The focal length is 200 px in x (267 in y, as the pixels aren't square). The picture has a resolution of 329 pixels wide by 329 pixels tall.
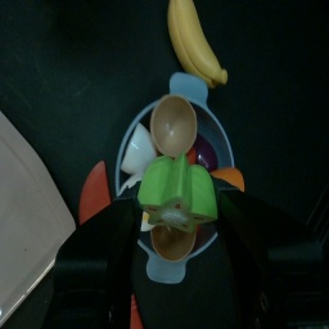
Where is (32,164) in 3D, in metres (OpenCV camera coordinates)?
(-0.184, -0.001, 0.281)

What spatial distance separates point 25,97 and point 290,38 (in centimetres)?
47.1

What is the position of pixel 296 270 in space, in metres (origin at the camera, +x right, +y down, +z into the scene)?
(0.047, 0.028, 0.071)

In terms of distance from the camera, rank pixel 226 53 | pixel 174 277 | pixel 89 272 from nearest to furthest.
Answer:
pixel 89 272 < pixel 174 277 < pixel 226 53

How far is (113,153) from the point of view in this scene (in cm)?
31.4

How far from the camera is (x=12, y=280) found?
0.866ft

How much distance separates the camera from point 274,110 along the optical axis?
14.74 inches

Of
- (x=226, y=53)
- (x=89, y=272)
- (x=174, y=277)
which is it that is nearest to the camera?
(x=89, y=272)

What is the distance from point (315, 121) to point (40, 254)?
0.50m

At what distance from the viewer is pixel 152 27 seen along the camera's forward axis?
33.2 centimetres

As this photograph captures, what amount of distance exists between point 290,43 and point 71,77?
0.40 m

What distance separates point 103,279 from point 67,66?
30.6 centimetres

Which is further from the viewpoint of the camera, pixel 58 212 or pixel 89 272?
pixel 58 212

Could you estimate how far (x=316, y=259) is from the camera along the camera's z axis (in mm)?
71

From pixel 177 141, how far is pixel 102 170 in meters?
0.12

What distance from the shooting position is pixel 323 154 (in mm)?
389

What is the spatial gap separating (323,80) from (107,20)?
416 millimetres

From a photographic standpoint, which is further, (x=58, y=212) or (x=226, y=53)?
(x=226, y=53)

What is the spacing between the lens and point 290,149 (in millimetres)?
377

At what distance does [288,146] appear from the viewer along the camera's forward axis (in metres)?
0.38

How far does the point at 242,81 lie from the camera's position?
1.199 feet

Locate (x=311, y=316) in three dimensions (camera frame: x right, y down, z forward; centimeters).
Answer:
(4.6, 3.6, 6.3)

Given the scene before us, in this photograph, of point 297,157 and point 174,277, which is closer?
point 174,277
